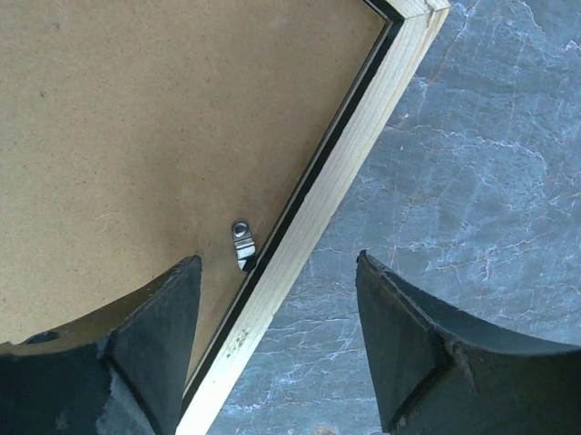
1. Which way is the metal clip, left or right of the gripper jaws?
left
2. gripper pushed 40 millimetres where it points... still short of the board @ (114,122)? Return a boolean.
false
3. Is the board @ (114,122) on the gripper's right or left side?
left
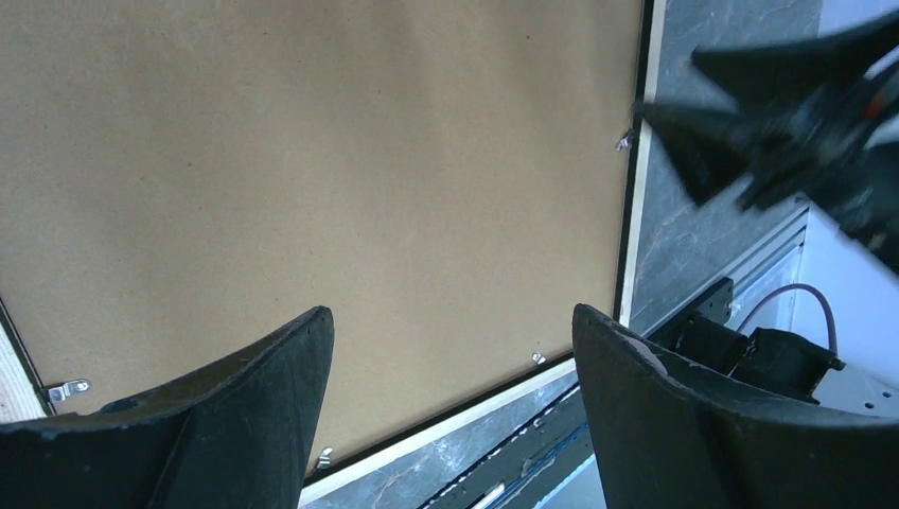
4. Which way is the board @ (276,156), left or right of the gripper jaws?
left
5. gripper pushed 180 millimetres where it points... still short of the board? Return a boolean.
false
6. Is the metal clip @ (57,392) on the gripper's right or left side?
left
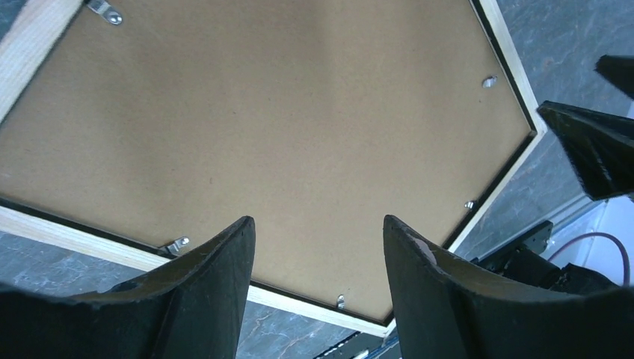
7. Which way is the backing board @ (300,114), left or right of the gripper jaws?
left
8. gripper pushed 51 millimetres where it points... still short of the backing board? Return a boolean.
true
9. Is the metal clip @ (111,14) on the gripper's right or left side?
left
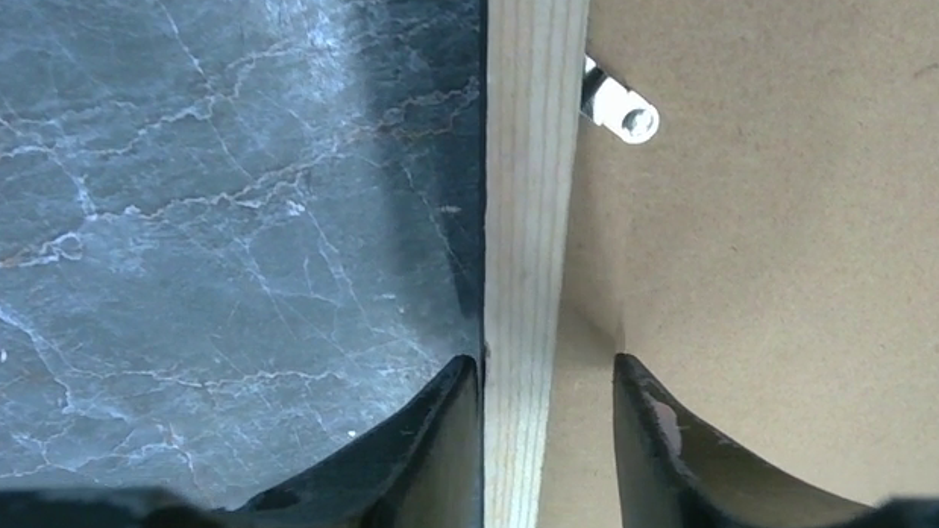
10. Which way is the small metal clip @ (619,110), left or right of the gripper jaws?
right
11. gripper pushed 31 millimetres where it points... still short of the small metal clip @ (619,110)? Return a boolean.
false
